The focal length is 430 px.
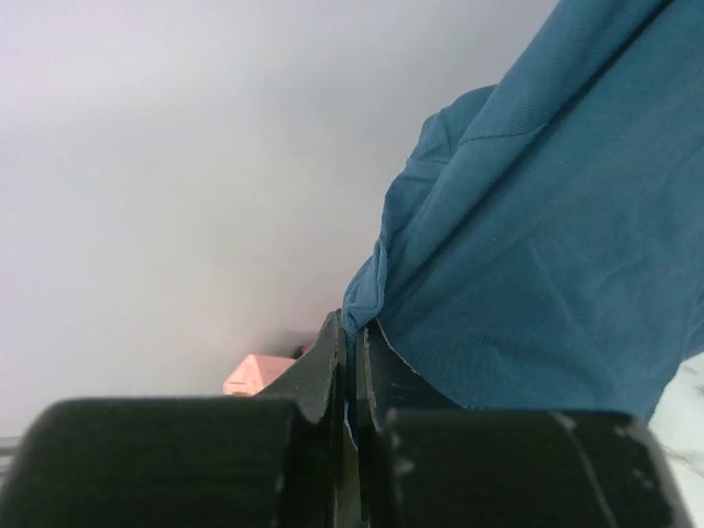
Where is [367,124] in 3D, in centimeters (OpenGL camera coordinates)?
(0.8, 11.4, -34.9)

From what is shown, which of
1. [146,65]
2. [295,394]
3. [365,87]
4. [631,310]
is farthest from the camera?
[365,87]

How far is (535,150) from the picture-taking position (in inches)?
5.25

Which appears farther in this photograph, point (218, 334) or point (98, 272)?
point (218, 334)

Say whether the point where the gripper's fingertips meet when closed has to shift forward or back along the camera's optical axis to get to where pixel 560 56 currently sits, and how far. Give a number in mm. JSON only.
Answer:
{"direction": "back", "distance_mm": 31}

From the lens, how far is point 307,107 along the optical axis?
1.038 ft

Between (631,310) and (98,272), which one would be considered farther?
(98,272)

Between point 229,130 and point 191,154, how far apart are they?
3.1 cm

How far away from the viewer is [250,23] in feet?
0.865

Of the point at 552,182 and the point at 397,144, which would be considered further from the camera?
the point at 397,144

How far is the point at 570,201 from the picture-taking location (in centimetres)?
14.5

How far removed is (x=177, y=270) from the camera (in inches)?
14.34

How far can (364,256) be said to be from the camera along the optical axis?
18.01 inches

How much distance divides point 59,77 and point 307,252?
232 mm

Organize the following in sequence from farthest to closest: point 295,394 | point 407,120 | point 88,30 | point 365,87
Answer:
point 407,120 > point 365,87 > point 88,30 > point 295,394

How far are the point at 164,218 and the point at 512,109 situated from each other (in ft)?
0.917

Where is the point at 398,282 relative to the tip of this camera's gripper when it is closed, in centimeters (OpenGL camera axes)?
(1.5, 1.3, 1.2)

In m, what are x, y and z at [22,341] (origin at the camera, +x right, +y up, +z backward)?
(-0.271, -0.061, -0.344)

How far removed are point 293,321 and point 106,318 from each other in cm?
18.4

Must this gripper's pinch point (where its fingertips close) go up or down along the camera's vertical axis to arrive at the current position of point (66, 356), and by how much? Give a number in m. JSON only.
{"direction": "down", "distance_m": 0.061}

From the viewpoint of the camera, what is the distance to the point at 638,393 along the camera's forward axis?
176 mm

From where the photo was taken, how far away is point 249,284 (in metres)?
0.412

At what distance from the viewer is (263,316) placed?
1.477ft

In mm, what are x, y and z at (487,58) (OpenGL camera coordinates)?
(108, 172, -357)

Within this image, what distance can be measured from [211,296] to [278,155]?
0.499ft

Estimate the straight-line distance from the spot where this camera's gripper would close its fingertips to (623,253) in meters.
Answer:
0.104

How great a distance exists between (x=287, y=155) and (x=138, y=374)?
0.270 metres
